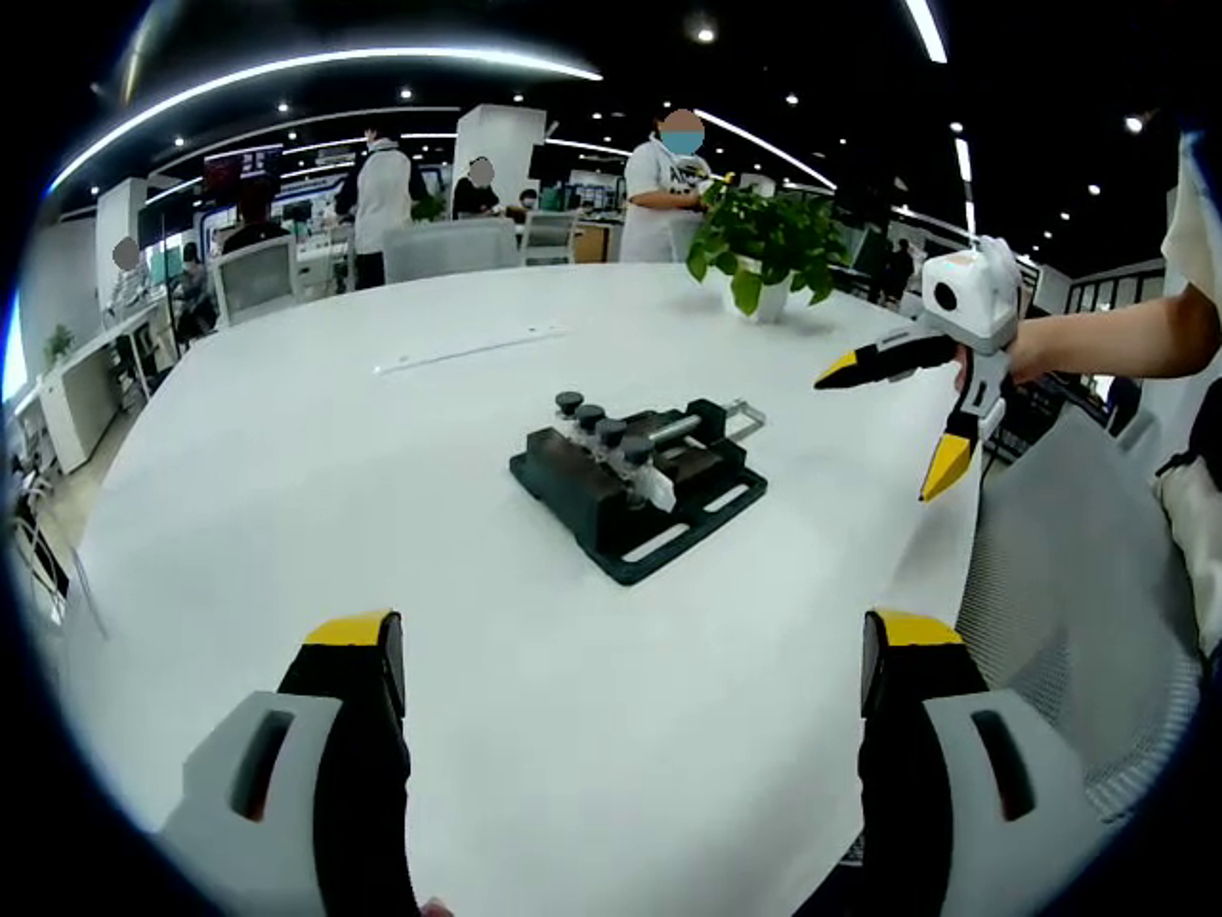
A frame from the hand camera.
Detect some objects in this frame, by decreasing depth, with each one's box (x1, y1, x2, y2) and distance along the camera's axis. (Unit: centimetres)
1. gray mesh chair: [519, 210, 580, 266]; 277.0 cm
2. white office desk: [296, 243, 348, 288]; 169.4 cm
3. gray mesh chair: [384, 218, 517, 283]; 104.5 cm
4. green potted plant: [687, 183, 846, 323]; 68.7 cm

